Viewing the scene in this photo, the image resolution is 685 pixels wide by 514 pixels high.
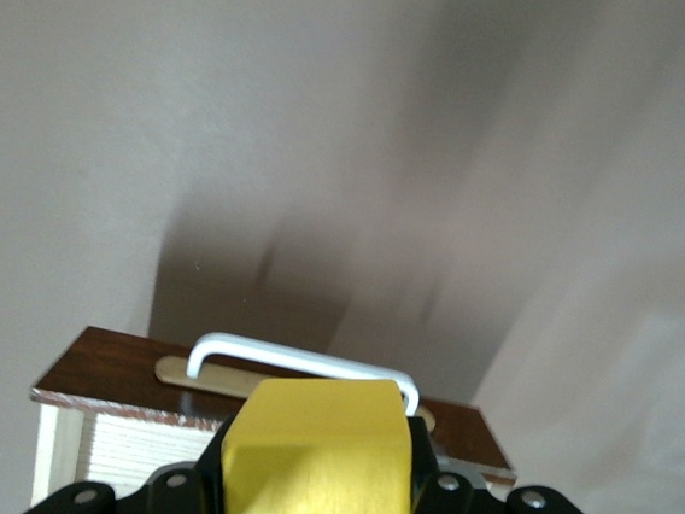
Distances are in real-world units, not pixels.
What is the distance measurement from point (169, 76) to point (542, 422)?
53.0cm

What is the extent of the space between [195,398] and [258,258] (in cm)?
16.7

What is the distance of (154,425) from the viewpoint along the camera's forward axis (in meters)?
0.357

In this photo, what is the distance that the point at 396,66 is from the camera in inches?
14.83

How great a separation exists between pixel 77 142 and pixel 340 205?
0.221 metres

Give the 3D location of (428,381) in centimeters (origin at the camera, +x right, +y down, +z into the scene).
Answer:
(9.5, 13.7, 50.4)

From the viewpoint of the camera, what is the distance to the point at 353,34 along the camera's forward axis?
0.366 meters

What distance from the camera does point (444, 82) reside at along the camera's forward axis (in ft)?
1.258

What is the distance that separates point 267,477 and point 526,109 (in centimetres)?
37.5

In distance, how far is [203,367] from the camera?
1.042 ft

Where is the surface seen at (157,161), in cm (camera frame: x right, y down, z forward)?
(-15.4, -8.0, 39.6)

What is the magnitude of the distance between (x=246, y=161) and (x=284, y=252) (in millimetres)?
89

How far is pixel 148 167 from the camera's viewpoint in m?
0.398

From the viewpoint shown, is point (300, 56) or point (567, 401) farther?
point (567, 401)

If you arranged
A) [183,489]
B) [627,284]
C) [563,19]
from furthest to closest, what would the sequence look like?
[627,284] → [563,19] → [183,489]

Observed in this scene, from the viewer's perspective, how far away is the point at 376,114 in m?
0.390

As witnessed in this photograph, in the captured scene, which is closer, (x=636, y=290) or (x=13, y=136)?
(x=13, y=136)

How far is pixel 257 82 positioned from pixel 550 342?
39.0cm

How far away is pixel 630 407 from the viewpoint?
1.761 feet

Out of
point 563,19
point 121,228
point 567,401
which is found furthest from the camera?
point 567,401

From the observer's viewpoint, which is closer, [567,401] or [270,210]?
[270,210]

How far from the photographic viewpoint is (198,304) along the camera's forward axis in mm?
451

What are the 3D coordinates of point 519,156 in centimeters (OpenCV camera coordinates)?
(15.7, -8.9, 41.0)
